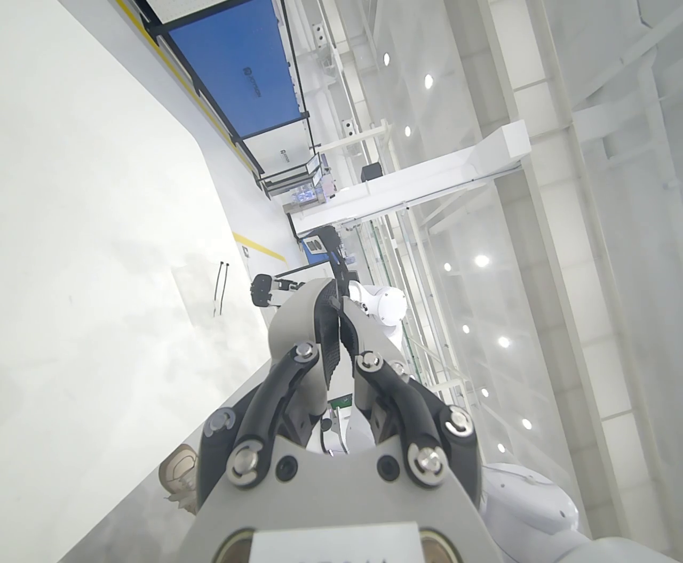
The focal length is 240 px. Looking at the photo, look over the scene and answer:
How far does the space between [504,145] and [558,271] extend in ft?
4.429

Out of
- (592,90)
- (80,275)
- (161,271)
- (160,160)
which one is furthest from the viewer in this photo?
(592,90)

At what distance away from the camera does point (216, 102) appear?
2.052 m

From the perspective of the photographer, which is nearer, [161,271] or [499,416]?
[161,271]

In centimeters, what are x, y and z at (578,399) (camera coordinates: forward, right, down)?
(265.4, 277.8, 130.3)

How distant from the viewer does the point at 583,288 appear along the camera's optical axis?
2.302 metres

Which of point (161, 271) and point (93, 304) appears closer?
point (93, 304)

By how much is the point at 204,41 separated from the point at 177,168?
5.878 ft

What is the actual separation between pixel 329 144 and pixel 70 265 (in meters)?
4.389

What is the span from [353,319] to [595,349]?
3.474 m

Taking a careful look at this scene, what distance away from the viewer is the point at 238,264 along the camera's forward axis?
63.0 centimetres

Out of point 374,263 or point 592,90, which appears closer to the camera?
point 592,90

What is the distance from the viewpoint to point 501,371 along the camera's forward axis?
3522mm

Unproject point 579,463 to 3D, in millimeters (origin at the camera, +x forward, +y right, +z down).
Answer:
(2754, 2893, 2106)

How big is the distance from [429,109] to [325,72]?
5.862 feet

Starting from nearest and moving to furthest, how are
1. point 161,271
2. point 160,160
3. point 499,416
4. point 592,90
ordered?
point 161,271, point 160,160, point 592,90, point 499,416

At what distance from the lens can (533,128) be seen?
2313mm

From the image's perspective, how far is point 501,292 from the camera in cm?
318.0

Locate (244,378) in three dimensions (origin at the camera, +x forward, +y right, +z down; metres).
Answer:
(0.482, -0.176, 0.196)

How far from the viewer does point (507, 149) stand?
2.302m

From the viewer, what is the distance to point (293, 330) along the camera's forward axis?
0.335 feet

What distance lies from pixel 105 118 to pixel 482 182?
3.371 meters

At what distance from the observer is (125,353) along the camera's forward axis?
0.259m
